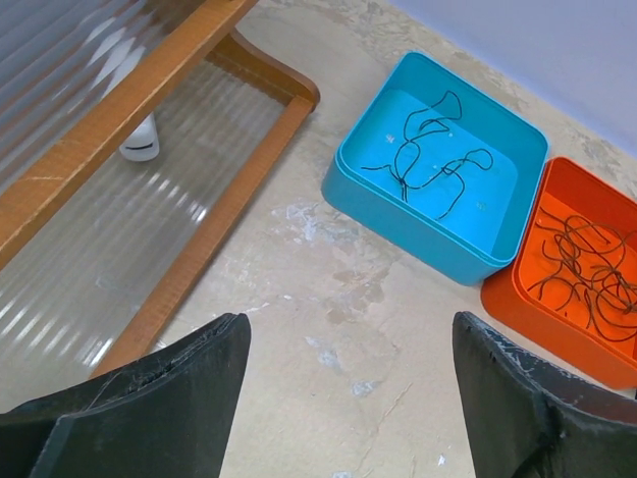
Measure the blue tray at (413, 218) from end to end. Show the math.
Real span ~ 20.1 cm
Edge pixels: (360, 119), (527, 221)
Span in pixels = sqrt((527 - 360)**2 + (221 - 119)**2) = 196 px
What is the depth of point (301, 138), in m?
0.435
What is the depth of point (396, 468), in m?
0.341
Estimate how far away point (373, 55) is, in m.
0.516
